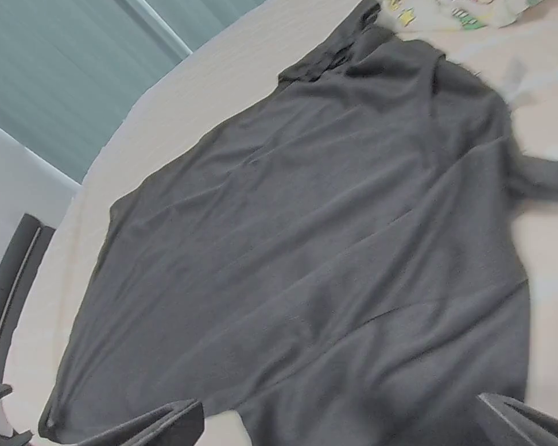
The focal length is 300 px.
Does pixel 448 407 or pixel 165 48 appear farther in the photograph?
pixel 165 48

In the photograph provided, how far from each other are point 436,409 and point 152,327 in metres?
0.261

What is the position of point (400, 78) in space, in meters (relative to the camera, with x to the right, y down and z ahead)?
(0.104, -0.131, 0.240)

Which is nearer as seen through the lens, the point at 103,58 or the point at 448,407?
the point at 448,407

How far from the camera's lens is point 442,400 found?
10.7 centimetres

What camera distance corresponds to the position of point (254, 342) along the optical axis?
0.189 meters

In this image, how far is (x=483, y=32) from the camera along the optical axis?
23.3 cm

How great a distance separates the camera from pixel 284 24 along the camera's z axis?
63.3 cm

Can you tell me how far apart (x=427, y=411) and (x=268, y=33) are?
0.782 metres

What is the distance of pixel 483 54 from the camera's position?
217mm

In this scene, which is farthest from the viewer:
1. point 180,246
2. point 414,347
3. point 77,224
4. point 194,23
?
point 194,23

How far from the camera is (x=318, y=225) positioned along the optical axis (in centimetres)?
21.3

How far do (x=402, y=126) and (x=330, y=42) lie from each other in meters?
0.191

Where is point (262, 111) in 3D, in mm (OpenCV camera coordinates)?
(-24, -145, 383)

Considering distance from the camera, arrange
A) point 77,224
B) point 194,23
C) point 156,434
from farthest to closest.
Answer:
point 194,23
point 77,224
point 156,434

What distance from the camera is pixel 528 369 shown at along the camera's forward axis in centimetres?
9.3

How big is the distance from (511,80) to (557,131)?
2.72 inches

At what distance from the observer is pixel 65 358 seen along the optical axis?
0.374m

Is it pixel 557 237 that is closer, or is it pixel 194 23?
pixel 557 237

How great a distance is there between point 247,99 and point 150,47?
151.6 centimetres

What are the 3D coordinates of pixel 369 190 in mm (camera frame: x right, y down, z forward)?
(64, -24, 205)

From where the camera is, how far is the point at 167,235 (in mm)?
356

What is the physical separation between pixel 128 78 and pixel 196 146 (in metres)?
1.690
